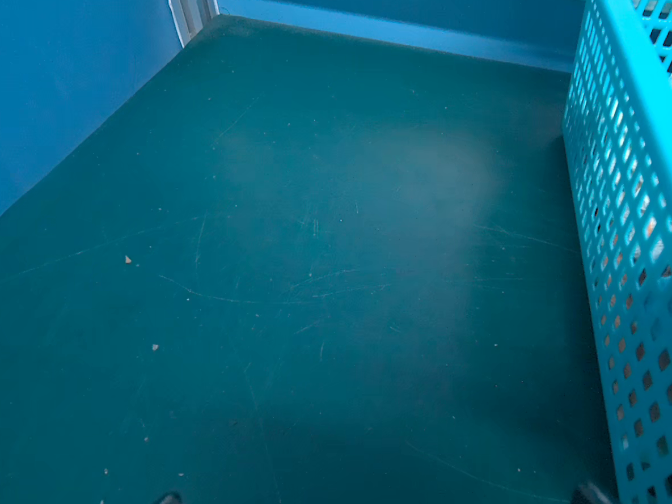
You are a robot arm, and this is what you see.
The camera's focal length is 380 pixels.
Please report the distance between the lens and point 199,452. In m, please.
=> It's about 0.154 m away.
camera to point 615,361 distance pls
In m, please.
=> 0.148 m.
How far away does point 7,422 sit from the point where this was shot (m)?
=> 0.165 m or so.
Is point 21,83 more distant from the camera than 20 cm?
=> Yes
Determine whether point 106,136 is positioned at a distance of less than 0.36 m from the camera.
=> Yes
